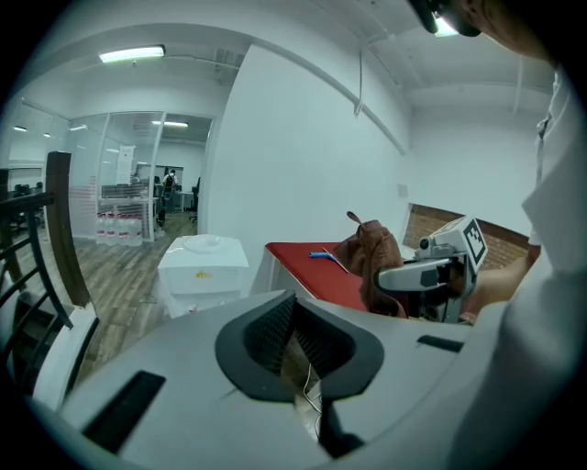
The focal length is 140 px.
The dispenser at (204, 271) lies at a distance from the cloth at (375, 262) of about 17.9 in.
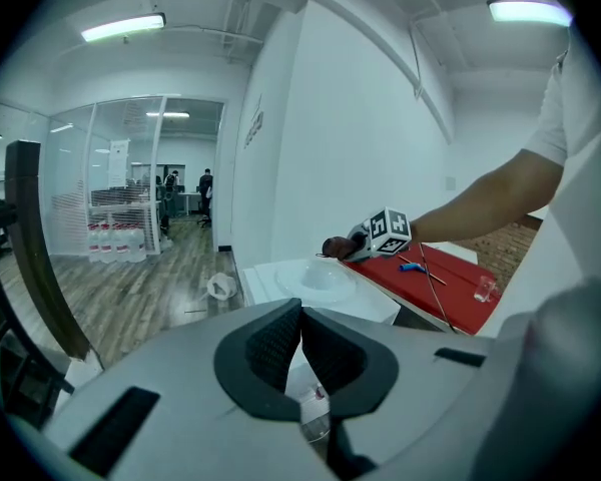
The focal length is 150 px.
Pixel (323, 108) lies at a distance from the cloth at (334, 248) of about 21.9 in.
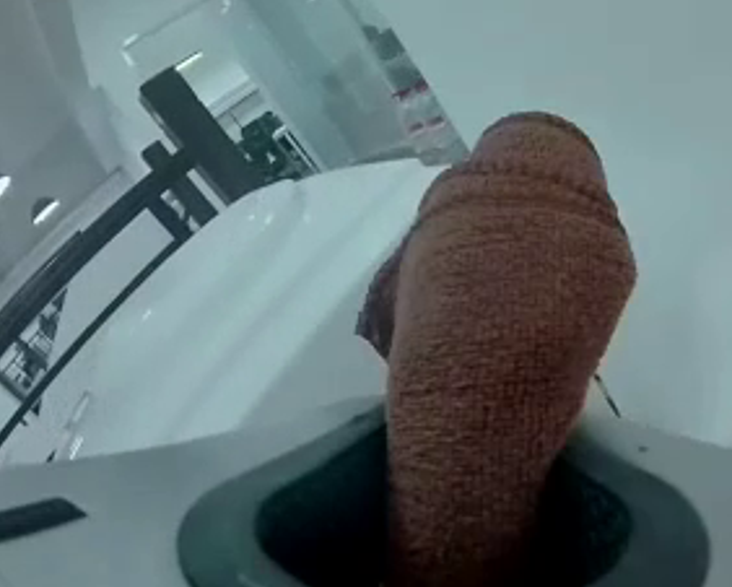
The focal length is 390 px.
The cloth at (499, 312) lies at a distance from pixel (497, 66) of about 11.4 in.
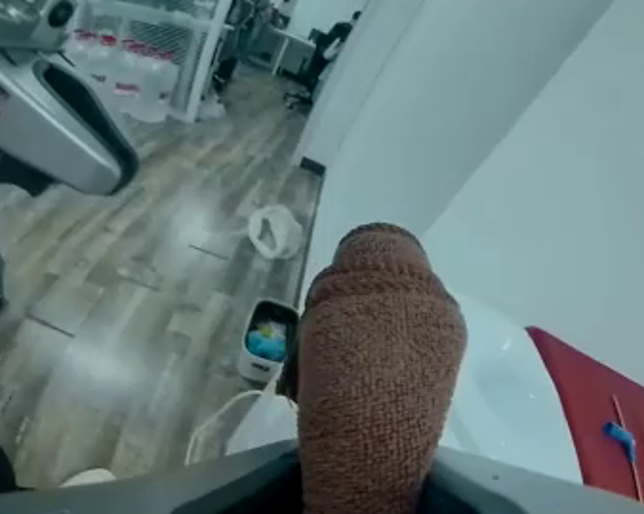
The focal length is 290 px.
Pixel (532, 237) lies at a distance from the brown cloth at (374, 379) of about 19.6 in.
